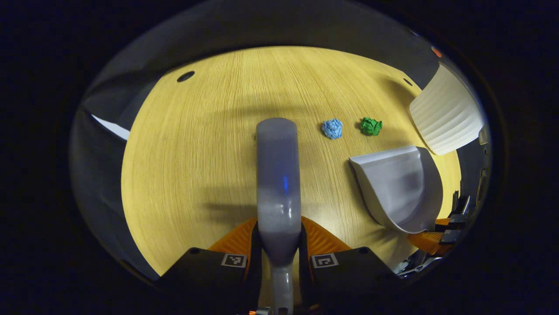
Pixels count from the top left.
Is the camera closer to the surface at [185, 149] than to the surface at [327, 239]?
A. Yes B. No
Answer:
B. No
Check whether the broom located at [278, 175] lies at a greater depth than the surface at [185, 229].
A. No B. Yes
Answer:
A. No
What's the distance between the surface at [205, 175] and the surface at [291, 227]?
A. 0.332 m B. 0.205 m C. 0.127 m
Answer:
C. 0.127 m
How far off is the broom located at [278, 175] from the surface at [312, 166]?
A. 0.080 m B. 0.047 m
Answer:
A. 0.080 m
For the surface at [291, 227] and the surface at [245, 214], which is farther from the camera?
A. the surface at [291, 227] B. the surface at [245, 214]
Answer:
B. the surface at [245, 214]
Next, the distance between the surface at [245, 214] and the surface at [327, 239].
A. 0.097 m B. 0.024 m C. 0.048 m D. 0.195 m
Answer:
A. 0.097 m
